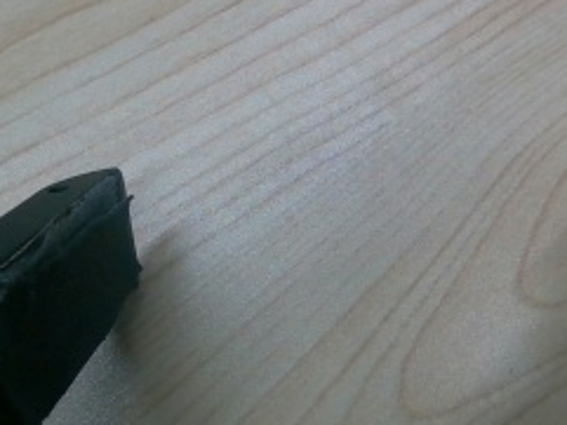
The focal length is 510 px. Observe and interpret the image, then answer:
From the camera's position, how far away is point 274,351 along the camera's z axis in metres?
0.089

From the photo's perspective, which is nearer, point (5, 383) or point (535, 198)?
point (5, 383)

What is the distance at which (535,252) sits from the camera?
90mm

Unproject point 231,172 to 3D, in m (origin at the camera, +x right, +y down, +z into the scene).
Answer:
(-0.010, -0.008, 0.102)

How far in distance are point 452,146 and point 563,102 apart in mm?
26

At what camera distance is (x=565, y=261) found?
0.089 metres

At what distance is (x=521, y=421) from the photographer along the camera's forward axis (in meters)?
0.081

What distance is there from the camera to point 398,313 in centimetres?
8.9

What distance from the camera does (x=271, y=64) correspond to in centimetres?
10.9

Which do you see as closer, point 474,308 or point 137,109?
point 474,308

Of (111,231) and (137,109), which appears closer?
(111,231)

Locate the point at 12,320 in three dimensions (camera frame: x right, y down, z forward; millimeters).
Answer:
(-30, 12, 62)

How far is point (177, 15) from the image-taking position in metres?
0.116

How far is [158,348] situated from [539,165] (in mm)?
79

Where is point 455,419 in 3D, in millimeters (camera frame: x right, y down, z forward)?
(28, 34, 82)

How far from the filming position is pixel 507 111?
100mm

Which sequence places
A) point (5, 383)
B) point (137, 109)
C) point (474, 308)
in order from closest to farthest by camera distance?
point (5, 383), point (474, 308), point (137, 109)

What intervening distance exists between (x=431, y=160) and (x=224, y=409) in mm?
59

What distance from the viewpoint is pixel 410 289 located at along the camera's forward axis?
0.090 metres

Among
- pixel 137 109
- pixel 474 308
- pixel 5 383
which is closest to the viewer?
pixel 5 383

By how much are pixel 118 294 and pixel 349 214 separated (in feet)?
0.138

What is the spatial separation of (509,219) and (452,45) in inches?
1.62

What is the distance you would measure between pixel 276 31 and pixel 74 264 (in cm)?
6.7
